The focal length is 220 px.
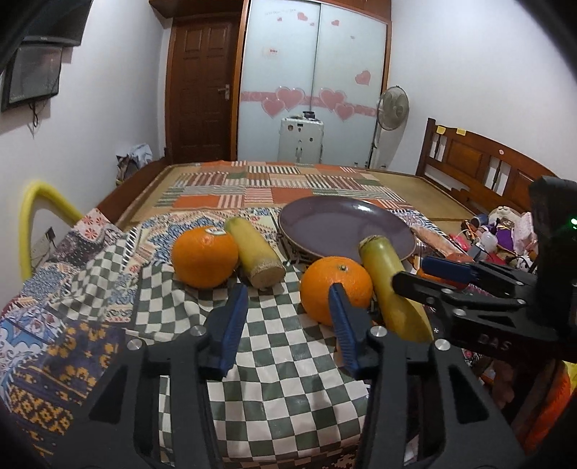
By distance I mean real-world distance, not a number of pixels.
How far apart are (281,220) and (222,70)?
2670 mm

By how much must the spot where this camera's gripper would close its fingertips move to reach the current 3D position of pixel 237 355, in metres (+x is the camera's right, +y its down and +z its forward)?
(-0.039, 0.060, 0.018)

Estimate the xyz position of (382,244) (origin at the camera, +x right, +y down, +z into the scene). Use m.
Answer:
(0.087, 0.011, 0.195)

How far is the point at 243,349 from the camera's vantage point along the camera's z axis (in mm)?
156

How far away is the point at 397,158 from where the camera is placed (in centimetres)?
192.4

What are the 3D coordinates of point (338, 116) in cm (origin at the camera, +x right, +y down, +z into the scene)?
(50.1, -118.9, 201.9)

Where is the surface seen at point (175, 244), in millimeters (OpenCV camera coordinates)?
(-108, 11, 189)

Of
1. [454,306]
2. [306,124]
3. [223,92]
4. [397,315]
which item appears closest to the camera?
[454,306]

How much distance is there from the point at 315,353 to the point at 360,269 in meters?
0.08

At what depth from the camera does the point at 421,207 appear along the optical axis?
0.99 metres

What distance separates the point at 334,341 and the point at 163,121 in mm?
2974

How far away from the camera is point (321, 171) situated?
4.190 ft

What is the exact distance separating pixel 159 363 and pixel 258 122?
2218mm

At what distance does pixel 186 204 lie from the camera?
30.83 inches

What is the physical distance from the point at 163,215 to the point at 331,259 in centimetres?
29.2

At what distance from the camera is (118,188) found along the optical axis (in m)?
0.62

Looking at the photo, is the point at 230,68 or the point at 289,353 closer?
the point at 289,353

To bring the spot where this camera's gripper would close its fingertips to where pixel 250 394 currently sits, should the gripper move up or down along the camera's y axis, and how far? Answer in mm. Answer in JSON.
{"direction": "down", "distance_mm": 74}

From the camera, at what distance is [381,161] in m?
2.14

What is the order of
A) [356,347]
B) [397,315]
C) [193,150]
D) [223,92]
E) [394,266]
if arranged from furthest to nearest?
[193,150]
[223,92]
[394,266]
[397,315]
[356,347]

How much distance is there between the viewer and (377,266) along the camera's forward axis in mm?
183

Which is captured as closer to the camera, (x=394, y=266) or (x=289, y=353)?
(x=289, y=353)

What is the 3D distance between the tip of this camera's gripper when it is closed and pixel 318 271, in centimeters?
5.3

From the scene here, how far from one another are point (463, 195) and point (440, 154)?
39.8 centimetres

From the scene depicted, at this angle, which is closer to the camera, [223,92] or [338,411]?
[338,411]

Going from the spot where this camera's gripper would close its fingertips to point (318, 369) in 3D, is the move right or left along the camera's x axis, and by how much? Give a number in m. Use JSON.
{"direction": "right", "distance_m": 0.023}

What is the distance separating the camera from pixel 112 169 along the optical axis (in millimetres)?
1312
